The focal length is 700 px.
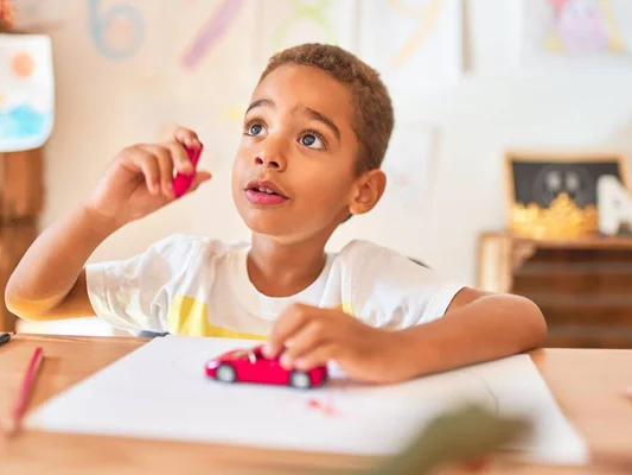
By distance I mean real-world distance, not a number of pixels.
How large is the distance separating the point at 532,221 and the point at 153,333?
155 centimetres

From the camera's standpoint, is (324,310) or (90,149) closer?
(324,310)

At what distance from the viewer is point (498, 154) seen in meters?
2.33

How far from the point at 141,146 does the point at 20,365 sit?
327 mm

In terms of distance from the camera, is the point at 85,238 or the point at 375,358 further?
the point at 85,238

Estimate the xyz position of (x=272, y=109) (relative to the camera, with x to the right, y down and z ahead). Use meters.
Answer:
(-0.05, -0.15, 0.84)

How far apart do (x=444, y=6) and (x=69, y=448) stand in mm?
2217

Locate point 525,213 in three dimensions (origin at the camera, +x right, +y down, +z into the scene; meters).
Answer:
(0.66, -0.08, 2.18)

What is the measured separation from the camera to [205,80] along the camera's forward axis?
2.30 metres

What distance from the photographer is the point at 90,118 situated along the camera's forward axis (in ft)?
7.53

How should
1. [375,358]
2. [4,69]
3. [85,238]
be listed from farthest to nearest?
[4,69]
[85,238]
[375,358]

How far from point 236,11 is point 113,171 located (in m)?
1.66

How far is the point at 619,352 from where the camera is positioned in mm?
601

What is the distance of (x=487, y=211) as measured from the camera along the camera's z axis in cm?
233

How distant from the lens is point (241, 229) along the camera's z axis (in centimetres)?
231

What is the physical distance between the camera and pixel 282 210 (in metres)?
0.80

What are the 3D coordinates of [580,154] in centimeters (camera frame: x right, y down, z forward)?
(89, -28, 233)

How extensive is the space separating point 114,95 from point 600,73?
5.34 ft

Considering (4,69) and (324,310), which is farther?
(4,69)

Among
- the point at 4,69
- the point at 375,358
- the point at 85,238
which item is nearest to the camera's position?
the point at 375,358

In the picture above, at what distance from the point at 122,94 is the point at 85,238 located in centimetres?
161

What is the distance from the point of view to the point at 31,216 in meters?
2.25

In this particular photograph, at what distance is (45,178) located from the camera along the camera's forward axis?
229cm
